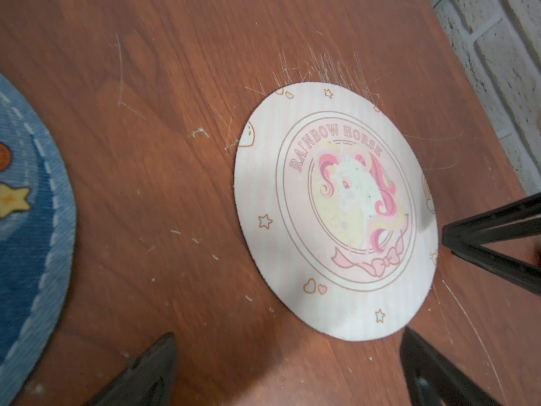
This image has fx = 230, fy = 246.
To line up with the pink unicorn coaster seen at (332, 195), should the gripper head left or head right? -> right
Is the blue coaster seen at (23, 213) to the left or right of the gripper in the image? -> left
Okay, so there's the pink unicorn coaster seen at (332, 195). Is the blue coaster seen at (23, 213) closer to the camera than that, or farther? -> closer
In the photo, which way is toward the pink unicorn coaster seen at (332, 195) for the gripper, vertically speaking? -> up
